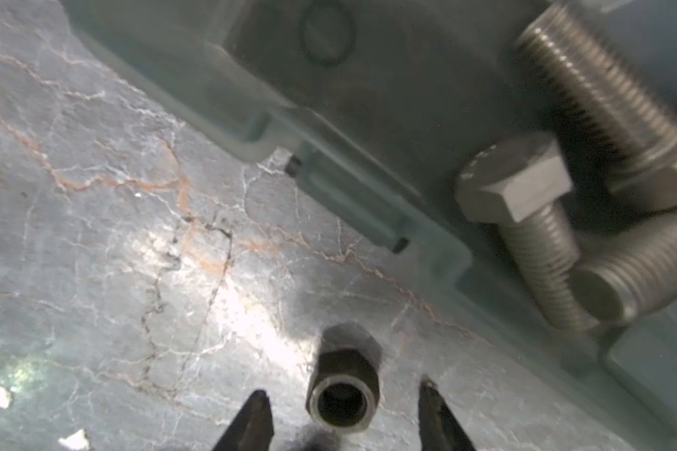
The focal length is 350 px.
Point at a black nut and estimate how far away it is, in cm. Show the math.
Location: (344, 395)
Edge pixels: (312, 381), (378, 400)
Apparent span = √((378 - 312)² + (400 - 381)²) = 69 px
Real span ≈ 2.1 cm
Depth = focal length × real span / apparent span = 350 × 2.1 / 69 = 10.7 cm
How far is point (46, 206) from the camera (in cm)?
10.7
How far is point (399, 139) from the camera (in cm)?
9.8
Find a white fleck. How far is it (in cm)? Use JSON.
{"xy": [0, 397], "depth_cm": 12.2}
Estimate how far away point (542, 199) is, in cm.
7.7
